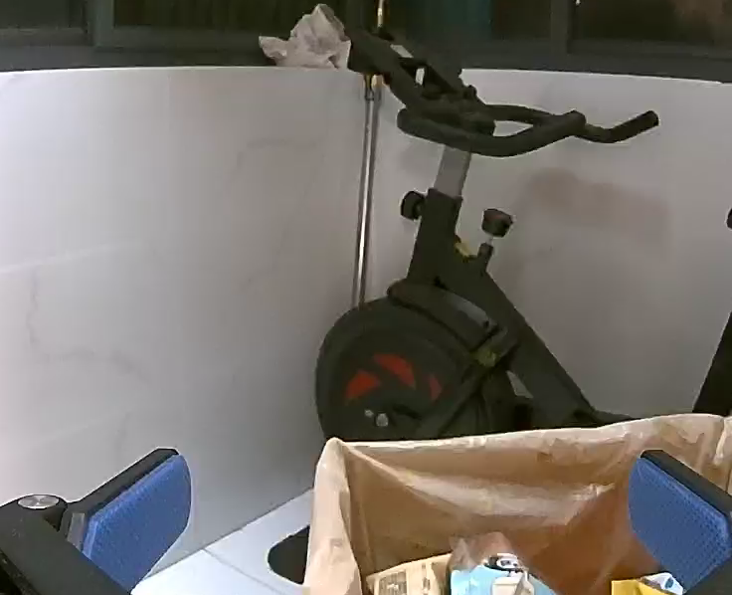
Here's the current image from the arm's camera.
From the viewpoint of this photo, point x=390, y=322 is 138.7 centimeters away.
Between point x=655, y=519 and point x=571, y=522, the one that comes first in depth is point x=655, y=519.
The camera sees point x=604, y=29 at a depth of 145.4 centimeters.
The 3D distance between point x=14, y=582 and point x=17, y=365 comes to 110.9 centimeters.
